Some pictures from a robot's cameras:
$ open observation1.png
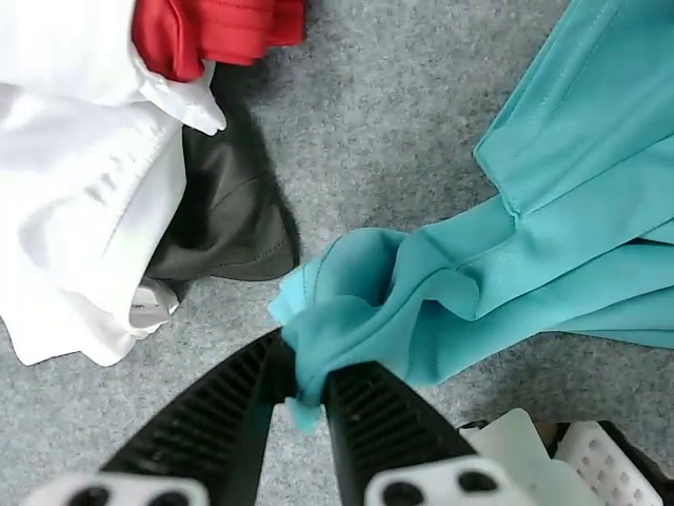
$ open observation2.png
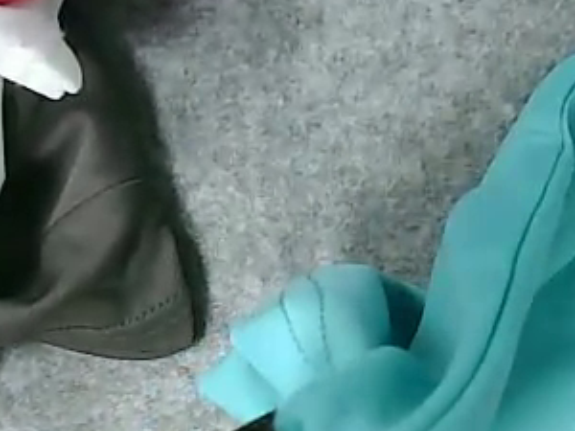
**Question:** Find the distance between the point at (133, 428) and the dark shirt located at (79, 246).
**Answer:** Around 2.5 inches

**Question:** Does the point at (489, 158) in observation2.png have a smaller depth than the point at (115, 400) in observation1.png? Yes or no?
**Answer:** Yes

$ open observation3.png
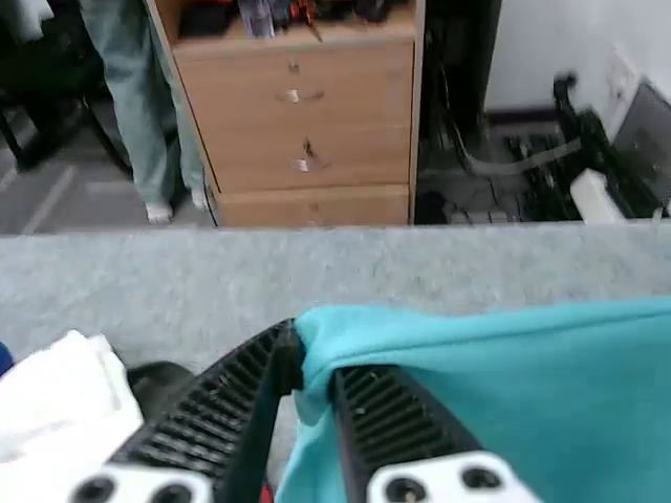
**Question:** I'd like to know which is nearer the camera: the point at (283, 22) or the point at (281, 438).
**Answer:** The point at (281, 438)

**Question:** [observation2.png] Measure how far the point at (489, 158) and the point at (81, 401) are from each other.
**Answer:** Around 5.5 inches

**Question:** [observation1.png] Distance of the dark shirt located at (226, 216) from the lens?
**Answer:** Around 8.8 inches

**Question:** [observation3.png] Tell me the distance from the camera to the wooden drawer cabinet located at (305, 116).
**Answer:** Around 43.9 inches

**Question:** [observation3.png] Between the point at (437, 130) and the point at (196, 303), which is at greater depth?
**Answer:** The point at (437, 130)

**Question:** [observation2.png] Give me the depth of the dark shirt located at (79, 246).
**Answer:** Around 9.0 inches

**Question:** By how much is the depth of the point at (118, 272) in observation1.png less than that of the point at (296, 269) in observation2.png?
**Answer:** 1.4 inches

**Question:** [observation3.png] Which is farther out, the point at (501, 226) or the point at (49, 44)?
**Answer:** The point at (49, 44)

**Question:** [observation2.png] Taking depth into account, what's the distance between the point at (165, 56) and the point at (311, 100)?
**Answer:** Around 1.7 inches

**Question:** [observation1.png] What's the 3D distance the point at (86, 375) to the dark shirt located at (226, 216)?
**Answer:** Around 6.1 inches

